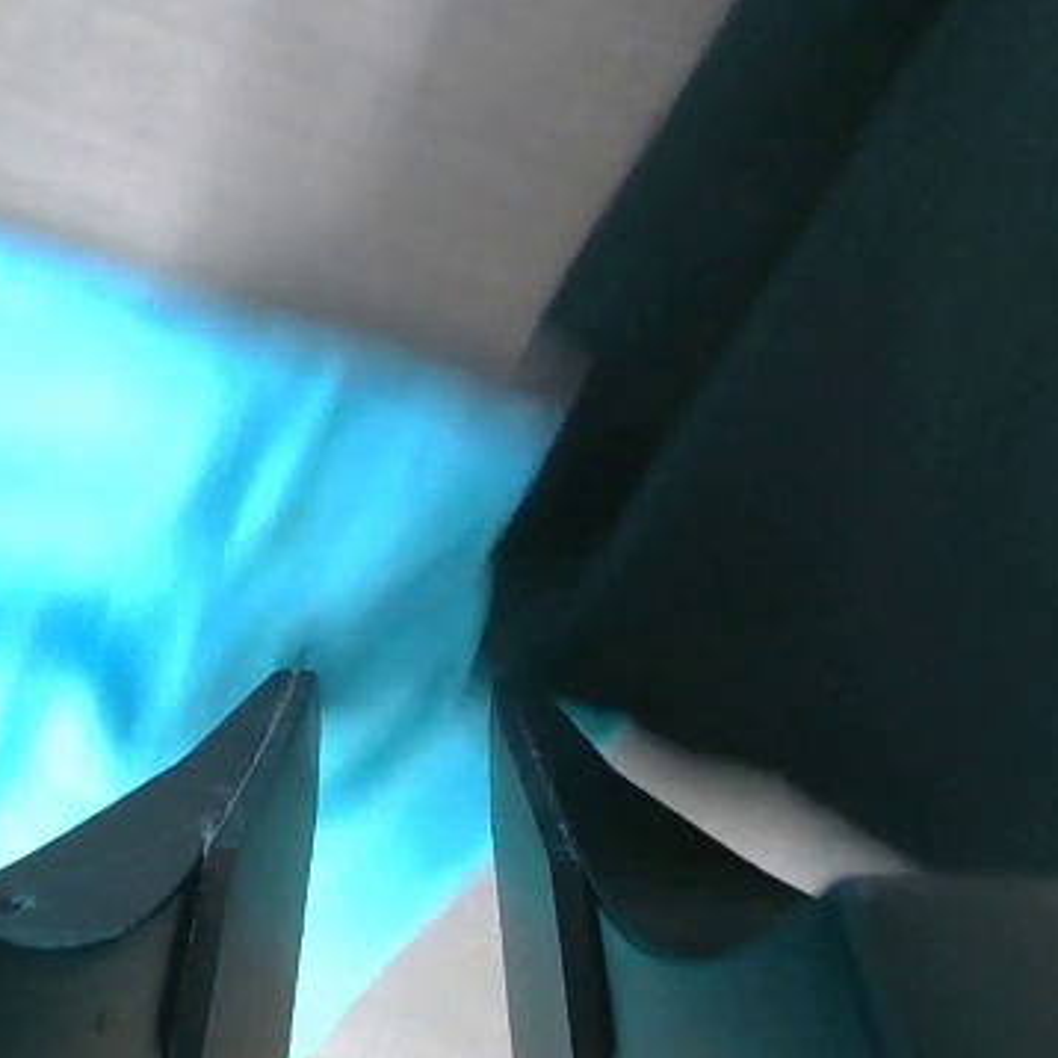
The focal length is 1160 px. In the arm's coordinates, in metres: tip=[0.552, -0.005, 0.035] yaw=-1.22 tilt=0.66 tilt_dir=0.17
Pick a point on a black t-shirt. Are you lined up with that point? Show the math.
Black t-shirt: pixel (1006, 388)
Where the gripper would land, going straight down: (391, 686)
Gap right in the image ~ 0.076 m
Gap up in the image ~ 0.040 m
Image right, in the arm's axes = (cos(yaw), sin(yaw)) = (cos(-1.22), sin(-1.22)) = (0.344, -0.939)
Image up, in the arm's axes = (-sin(yaw), cos(yaw)) = (0.939, 0.344)
Move = gap right * image right + gap up * image up = 0.076 * (0.344, -0.939) + 0.040 * (0.939, 0.344) = (0.064, -0.058) m
Target = tip + move = (0.552, -0.005) + (0.064, -0.058) = (0.616, -0.063) m
Length of the move = sqrt(0.064**2 + (-0.058)**2) = 0.086 m
Lined up (within 0.02 m)? 0.086 >= 0.02, so no
